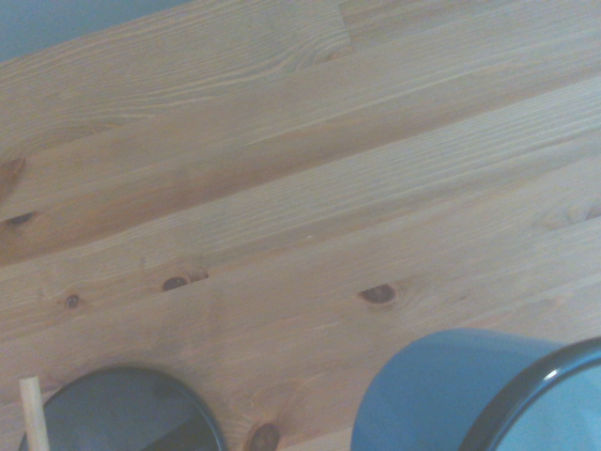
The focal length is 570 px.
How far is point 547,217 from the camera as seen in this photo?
438 mm

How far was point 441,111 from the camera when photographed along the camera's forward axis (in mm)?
453

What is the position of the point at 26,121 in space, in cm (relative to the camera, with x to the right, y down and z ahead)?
(-22.1, -9.0, 46.7)

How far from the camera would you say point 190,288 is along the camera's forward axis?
442 millimetres

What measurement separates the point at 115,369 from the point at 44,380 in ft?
0.19

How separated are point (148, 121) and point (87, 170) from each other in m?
0.06

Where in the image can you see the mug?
(451,398)

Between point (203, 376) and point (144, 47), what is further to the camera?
point (144, 47)

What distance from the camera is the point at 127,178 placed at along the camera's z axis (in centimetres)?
45.7

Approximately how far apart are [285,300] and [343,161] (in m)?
0.12

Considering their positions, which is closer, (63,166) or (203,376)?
(203,376)

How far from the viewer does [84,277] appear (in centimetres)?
44.7

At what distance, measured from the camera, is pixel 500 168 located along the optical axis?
0.45m

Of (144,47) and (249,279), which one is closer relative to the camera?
(249,279)

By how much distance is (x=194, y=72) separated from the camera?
18.38 inches

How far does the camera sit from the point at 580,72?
45.3 centimetres

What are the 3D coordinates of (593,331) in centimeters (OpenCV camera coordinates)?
(21.9, 7.3, 42.5)

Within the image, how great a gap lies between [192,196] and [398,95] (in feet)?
0.60
